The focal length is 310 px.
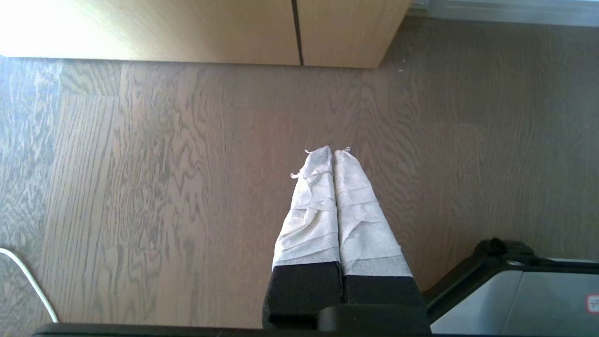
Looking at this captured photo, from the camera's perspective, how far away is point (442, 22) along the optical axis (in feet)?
2.090

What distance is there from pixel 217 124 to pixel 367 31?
343mm

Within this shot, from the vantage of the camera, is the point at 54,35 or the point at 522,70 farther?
the point at 522,70

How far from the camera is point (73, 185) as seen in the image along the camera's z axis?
648 mm

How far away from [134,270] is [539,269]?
688 mm

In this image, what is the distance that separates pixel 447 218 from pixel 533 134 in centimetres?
24.3

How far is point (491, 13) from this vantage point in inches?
24.02

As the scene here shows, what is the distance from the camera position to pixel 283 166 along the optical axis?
632 millimetres

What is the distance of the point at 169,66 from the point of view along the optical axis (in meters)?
0.655

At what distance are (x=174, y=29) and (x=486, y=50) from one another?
0.601 metres

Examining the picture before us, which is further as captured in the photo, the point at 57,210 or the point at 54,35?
the point at 57,210

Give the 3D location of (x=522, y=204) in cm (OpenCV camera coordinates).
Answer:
(44.4, 7.2, 60.4)

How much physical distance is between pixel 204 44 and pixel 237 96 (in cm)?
12.4

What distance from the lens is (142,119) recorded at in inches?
25.58

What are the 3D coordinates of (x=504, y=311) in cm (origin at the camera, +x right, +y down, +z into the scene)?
(24.3, 17.0, 35.7)

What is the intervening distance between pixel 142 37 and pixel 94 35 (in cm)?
8.7

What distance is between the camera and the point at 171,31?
51.4 centimetres

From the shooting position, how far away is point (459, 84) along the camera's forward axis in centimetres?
62.7

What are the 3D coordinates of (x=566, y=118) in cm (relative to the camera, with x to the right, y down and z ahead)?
(53.6, -10.1, 61.2)

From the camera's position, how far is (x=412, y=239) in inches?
23.98

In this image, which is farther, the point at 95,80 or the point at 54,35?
the point at 95,80
